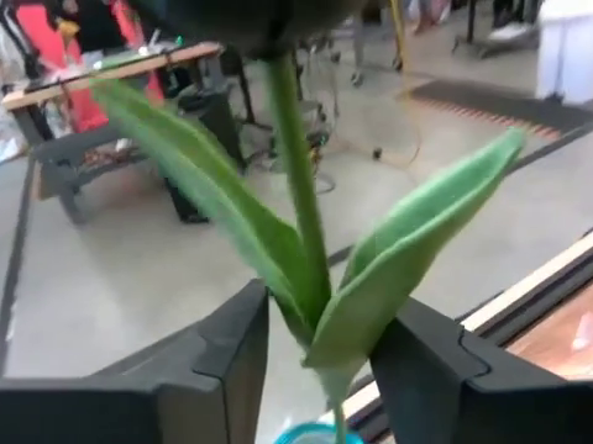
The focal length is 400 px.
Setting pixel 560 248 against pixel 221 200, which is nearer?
pixel 221 200

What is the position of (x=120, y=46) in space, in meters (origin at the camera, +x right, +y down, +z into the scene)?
(-1.223, -1.220, 2.718)

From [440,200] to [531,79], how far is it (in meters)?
3.730

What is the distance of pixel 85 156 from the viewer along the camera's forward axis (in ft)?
8.192

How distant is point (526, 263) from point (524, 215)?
334 mm

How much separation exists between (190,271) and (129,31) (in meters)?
1.861

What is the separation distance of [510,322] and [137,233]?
2205 millimetres

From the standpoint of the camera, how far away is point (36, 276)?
2076mm

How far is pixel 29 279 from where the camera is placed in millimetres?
2064

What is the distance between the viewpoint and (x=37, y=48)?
2.576 m

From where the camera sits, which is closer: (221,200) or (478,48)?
(221,200)

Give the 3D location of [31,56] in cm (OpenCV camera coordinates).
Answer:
(-156.9, -98.3, 228.9)

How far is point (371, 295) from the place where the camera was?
0.080 m

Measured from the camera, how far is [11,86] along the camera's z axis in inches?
87.34

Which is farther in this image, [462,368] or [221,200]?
[221,200]

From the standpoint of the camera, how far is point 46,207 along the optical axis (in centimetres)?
278.6

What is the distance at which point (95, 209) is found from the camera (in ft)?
8.606
